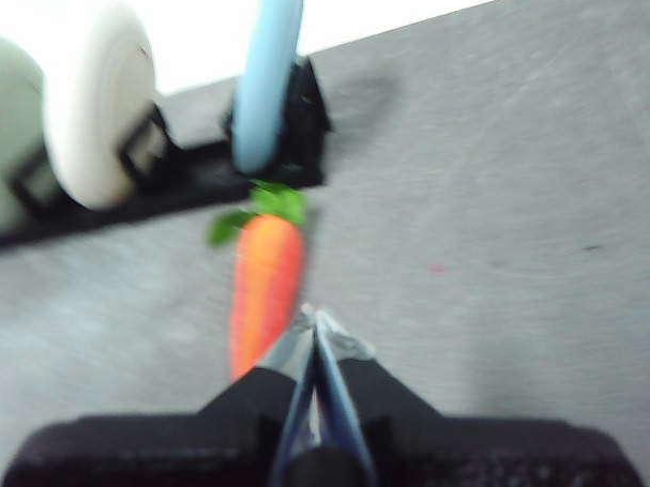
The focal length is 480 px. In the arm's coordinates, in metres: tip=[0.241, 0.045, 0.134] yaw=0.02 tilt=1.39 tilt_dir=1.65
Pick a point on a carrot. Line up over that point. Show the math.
Carrot: at (266, 284)
Going straight down, the gripper lands: below the picture
Error right in the picture ≈ -0.058 m
Error up in the picture ≈ 0.139 m
Picture right, in the arm's axes = (cos(yaw), sin(yaw)) = (cos(0.02), sin(0.02)) = (1.000, 0.020)
Picture up, in the arm's axes = (-sin(yaw), cos(yaw)) = (-0.020, 1.000)
Move = error right × picture right + error up × picture up = -0.058 × (1.000, 0.020) + 0.139 × (-0.020, 1.000) = (-0.061, 0.138) m
Goal = tip + move = (0.241, 0.045) + (-0.061, 0.138) = (0.180, 0.183) m
Distance to move = √((-0.061)² + 0.138²) = 0.151 m
Lined up already (within 0.02 m)? 0.151 ≥ 0.02, so no
